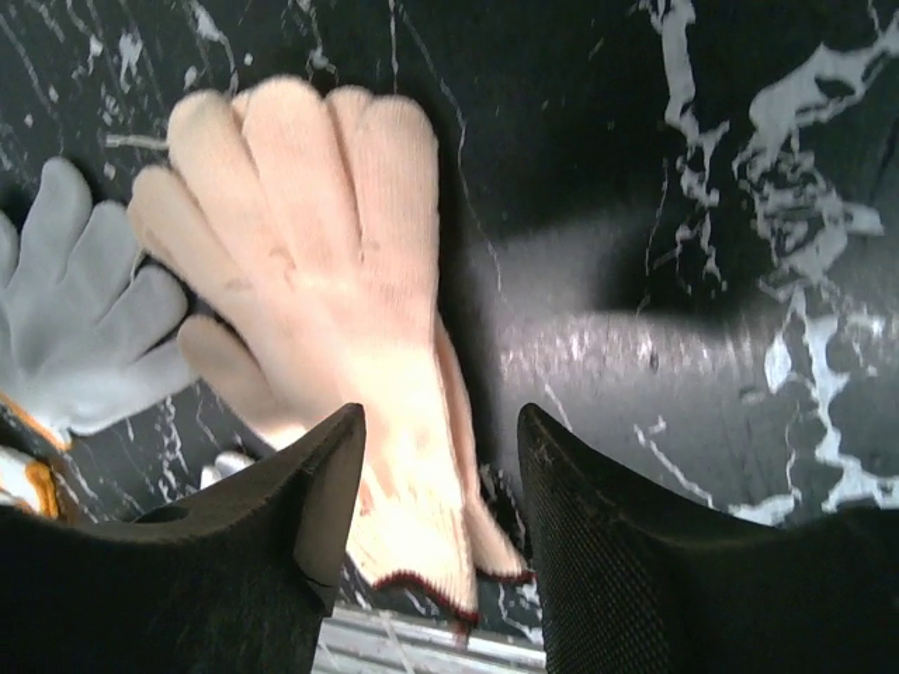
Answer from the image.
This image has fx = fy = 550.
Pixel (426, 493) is 0.018 metres above the table.
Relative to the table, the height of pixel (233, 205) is 0.015 metres.
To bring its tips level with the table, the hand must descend 0.047 metres.
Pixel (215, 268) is 0.016 metres above the table.
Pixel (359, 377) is 0.017 metres above the table.
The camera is 0.153 metres above the table.
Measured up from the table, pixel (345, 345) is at 0.017 metres.
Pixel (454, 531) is 0.020 metres above the table.
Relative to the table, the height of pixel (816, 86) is 0.000 metres.
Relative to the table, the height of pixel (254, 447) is 0.000 metres.
